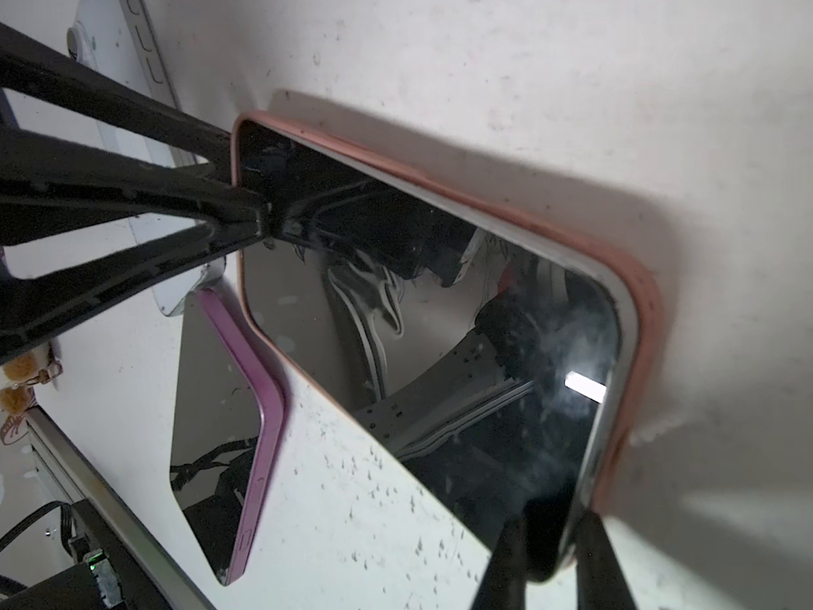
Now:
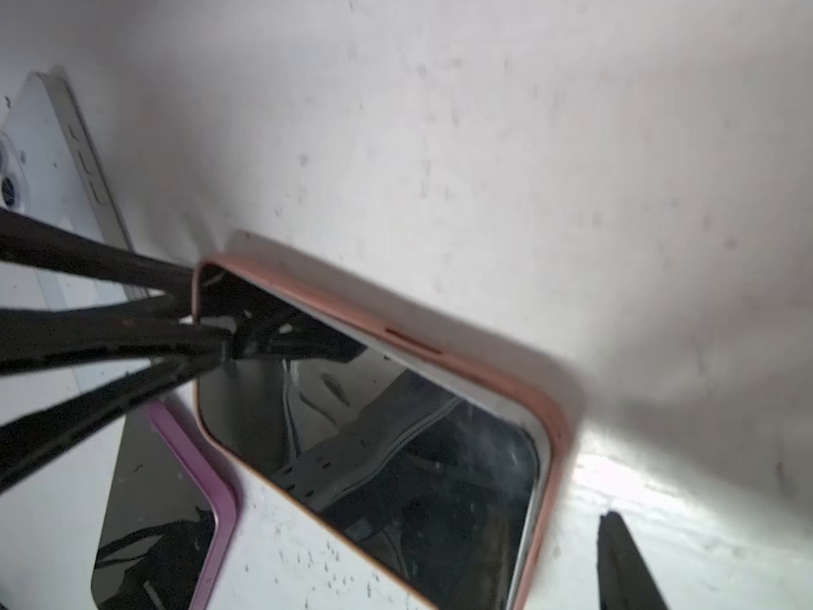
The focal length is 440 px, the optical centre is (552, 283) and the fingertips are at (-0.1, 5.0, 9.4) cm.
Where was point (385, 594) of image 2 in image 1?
[429, 511]
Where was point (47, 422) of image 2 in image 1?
[76, 279]
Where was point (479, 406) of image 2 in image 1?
[540, 256]
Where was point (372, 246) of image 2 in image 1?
[417, 81]
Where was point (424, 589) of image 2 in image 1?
[467, 521]
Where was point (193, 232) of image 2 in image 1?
[238, 103]
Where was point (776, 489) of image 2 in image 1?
out of view
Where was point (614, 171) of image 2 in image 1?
out of view
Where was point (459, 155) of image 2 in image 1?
out of view
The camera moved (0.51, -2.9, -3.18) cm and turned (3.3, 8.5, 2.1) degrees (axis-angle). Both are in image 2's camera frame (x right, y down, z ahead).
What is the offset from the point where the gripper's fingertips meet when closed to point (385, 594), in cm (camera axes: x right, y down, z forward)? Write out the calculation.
Match in image 1: (429, 511)
Lens distortion: small, but non-square pixels can throw off triangulation
Depth by eye ≈ 16.0 cm
Right of the camera ≈ -6.1 cm
Down from the camera ≈ 10.6 cm
From the fingertips = (right, down, depth) - fingertips = (-6.1, 10.6, 16.0) - (-0.1, 5.0, 9.4) = (-6.0, 5.6, 6.6) cm
Between the fingers? no
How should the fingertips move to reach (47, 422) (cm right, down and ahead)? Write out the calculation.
Match in image 1: (76, 279)
Lens distortion: small
Without the rotation = (76, 279) rotated by (-3.3, -8.5, -2.1) degrees = (-95, 329)
Disparity in x = -95 - 47 = -142 px
Pixels from centre = -95 - 552 = -647 px
Depth = (focal length · move right - pixels from centre · move ahead) / disparity = (440 · 0.51 - (-647) · (-3.18)) / (-142) = (224.4 - 2057.46) / (-142) = -1833.06 / (-142) = 12.9 cm
Right of the camera ≈ -14.8 cm
Down from the camera ≈ 3.9 cm
From the fingertips = (right, down, depth) - fingertips = (-14.8, 3.9, 12.9) - (-0.1, 5.0, 9.4) = (-14.7, -1.1, 3.5) cm
Between the fingers? no
